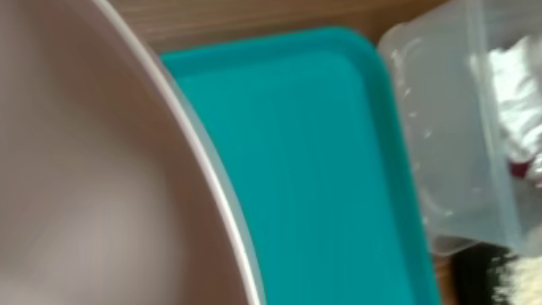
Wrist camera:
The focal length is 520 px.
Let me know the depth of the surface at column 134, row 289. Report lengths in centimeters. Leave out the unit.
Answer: 11.3
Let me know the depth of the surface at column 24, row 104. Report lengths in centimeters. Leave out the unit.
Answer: 11.0
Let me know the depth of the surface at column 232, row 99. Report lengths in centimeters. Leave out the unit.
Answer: 35.4
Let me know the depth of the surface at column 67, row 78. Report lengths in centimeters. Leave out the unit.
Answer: 10.7
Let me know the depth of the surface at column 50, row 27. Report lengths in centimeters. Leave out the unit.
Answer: 10.4
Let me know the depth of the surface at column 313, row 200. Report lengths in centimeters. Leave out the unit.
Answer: 37.6
